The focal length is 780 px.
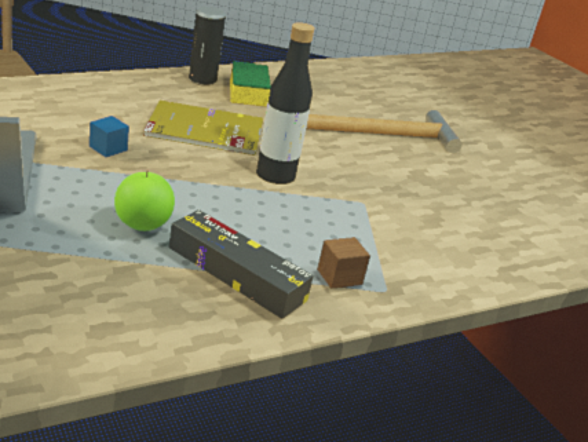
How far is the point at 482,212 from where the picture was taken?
1.18 meters

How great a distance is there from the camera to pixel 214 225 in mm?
956

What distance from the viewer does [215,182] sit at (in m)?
1.12

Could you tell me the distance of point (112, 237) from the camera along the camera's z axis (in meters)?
0.96

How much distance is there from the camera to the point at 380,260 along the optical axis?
1.03 metres

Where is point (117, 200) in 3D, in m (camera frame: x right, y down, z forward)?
(-0.219, -0.025, 0.954)

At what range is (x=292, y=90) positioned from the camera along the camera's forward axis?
3.507ft

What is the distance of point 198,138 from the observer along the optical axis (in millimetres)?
1204

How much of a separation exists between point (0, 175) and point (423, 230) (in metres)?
0.57

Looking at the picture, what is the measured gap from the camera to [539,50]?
187.6 cm

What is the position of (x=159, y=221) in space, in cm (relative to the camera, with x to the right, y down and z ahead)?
(-16.7, 0.0, 96.0)

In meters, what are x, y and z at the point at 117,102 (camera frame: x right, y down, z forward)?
(-0.296, -0.199, 1.284)

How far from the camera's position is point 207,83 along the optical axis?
4.573ft
